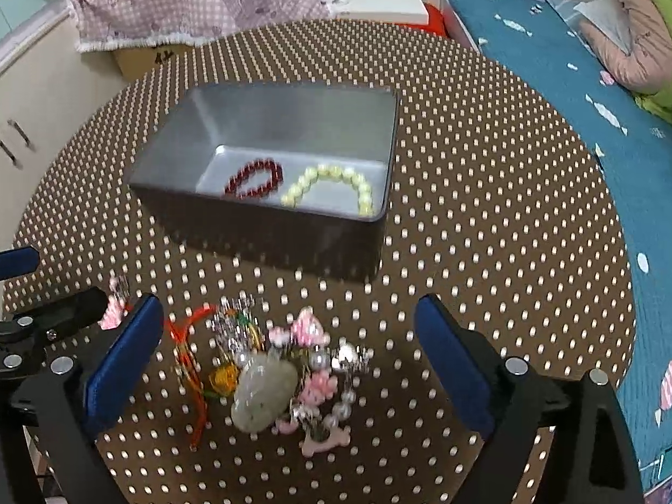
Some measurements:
1. Along the viewing direction, how far away is the grey metal box located at column 268, row 227? Reply in plain English.
It's about 165 millimeters away.
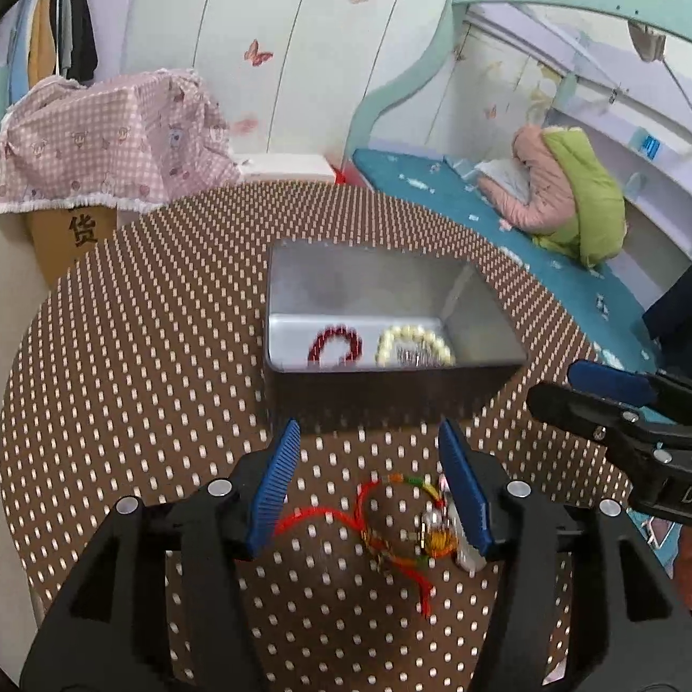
2. Along the viewing direction, how far away is the pink-and-green jacket located at column 571, row 192? Reply in plain English.
It's about 1022 millimeters away.
